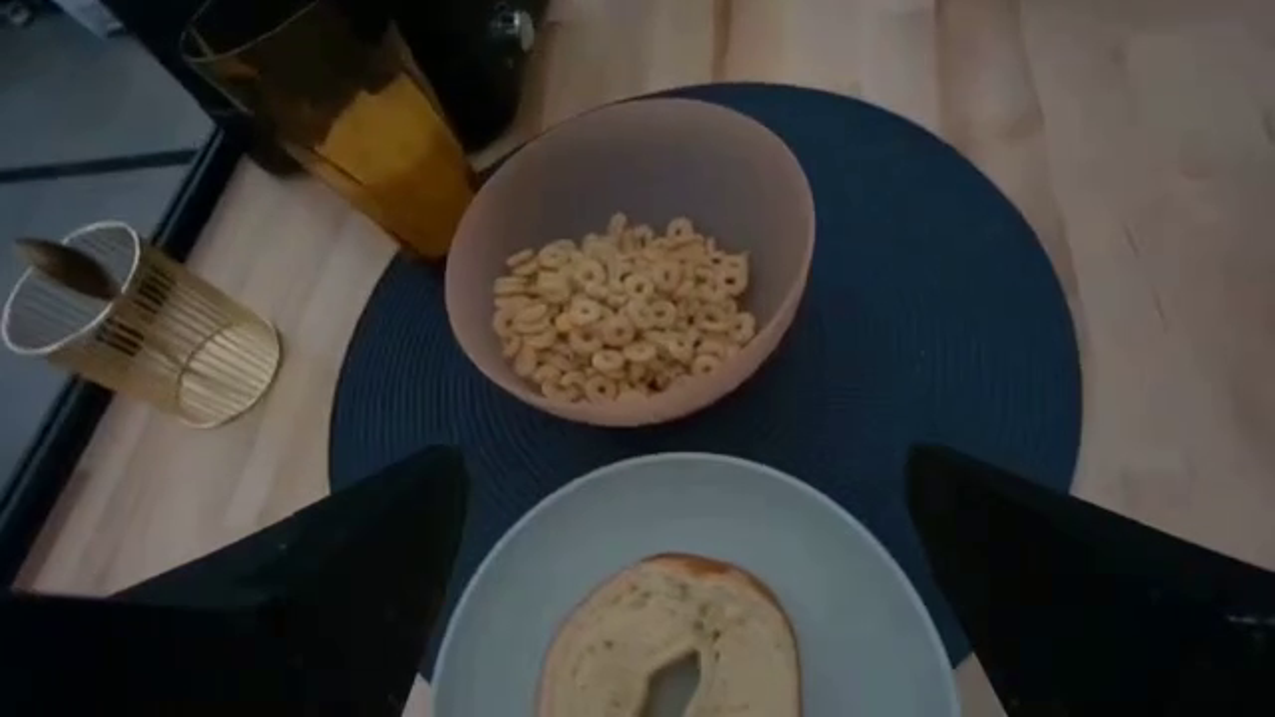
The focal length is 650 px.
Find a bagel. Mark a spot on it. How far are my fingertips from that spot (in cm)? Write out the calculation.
Where the fingertips would meet: pixel (701, 476), depth ≈ 11.0 cm
Bagel: pixel (668, 638), depth ≈ 24.1 cm
Ahead = object depth − fingertip depth = 24.1 − 11.0 = 13.1 cm
Right of the fingertips ≈ 0.0 cm
Down from the fingertips ≈ 8.4 cm
Straight-line distance = √(ahead² + right² + down²) = √(13.1² + 0.0² + 8.4²) = 15.6 cm
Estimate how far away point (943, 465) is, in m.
0.098
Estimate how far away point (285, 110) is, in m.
0.274
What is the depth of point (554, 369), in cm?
30.9
